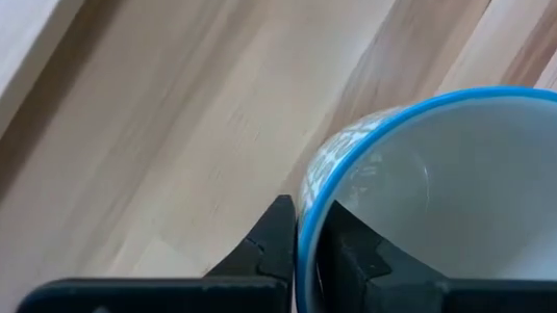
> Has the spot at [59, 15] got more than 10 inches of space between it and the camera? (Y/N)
N
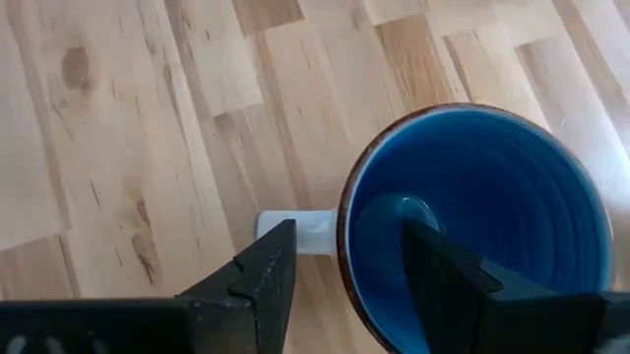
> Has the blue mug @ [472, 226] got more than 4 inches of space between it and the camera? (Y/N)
Y
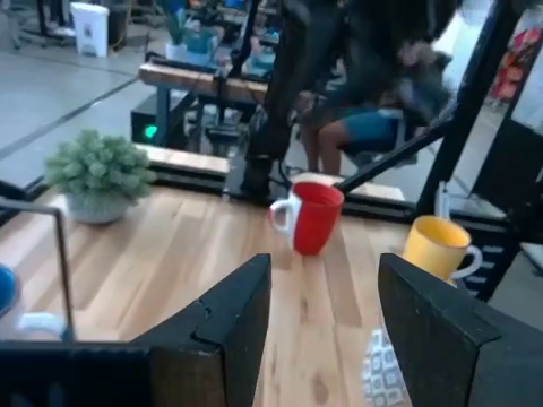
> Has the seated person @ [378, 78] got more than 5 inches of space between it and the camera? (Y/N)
Y
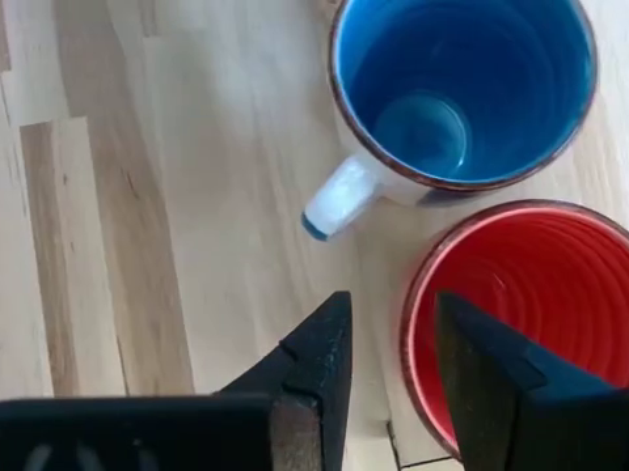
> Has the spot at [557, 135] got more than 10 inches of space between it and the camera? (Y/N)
N
